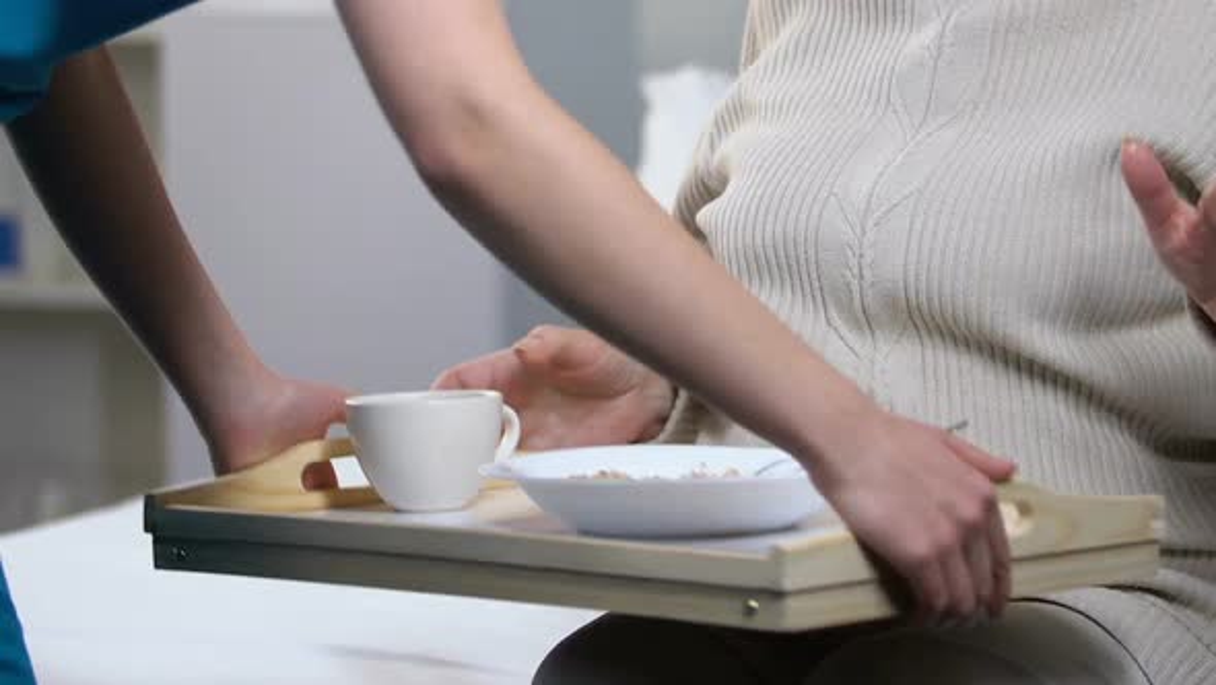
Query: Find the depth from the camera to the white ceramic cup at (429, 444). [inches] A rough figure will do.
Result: Maybe 66 in.
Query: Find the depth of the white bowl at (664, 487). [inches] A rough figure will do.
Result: Maybe 59 in.
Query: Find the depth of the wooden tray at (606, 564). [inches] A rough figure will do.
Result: Maybe 59 in.
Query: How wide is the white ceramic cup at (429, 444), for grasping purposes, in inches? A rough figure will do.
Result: roughly 4 in
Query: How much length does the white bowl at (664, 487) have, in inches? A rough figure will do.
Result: Estimated 7 in.
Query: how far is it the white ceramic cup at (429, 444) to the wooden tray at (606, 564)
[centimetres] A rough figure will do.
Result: Estimated: 23 cm.
